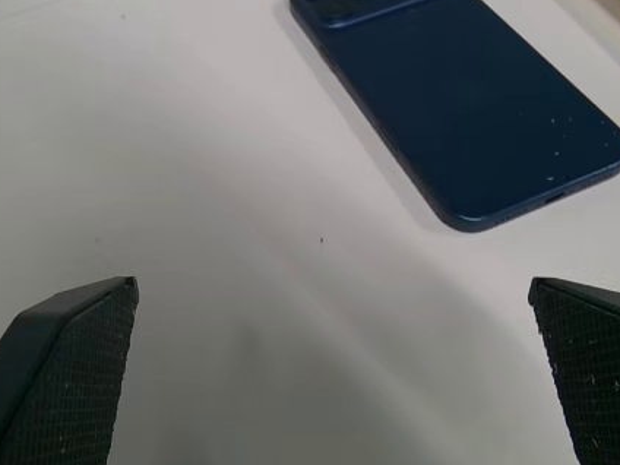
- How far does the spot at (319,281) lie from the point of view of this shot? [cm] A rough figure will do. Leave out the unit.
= 19
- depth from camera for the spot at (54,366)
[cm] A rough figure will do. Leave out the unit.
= 7
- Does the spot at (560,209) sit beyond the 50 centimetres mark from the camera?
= No
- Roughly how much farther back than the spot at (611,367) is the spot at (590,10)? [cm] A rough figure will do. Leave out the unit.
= 18
